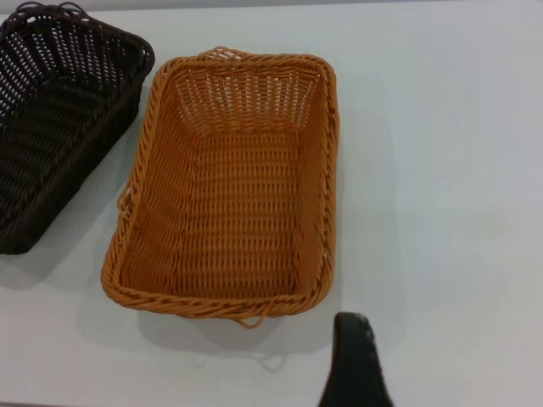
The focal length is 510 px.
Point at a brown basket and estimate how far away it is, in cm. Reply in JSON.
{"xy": [229, 195], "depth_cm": 54.7}
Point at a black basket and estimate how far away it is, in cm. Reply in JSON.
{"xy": [58, 109], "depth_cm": 62.9}
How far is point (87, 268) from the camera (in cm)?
52.4
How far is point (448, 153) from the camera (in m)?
0.55
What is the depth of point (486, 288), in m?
0.47
